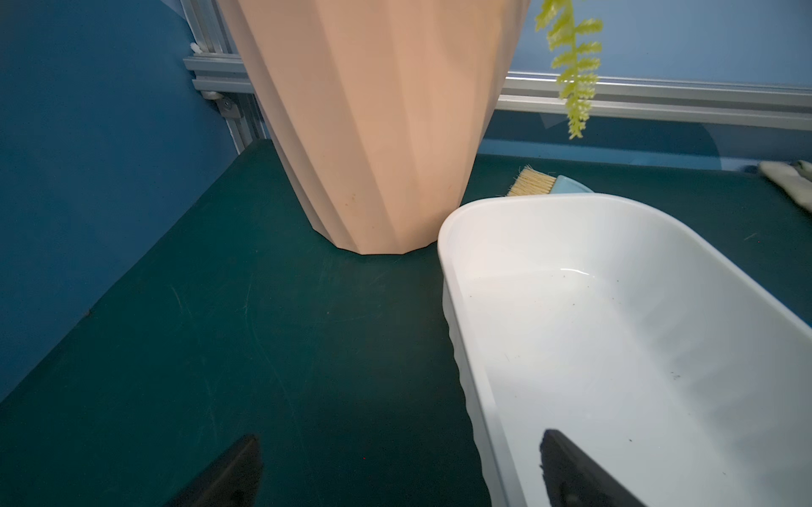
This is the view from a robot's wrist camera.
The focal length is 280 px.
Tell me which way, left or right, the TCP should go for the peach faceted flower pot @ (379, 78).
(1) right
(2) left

2

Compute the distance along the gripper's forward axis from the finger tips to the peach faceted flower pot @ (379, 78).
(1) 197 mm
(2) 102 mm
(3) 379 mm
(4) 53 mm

2

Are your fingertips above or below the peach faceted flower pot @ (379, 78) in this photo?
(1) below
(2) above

1

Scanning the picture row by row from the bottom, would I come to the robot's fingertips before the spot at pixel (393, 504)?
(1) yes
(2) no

2

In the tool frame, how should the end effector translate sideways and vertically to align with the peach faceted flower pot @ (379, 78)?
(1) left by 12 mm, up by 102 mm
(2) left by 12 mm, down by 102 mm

1

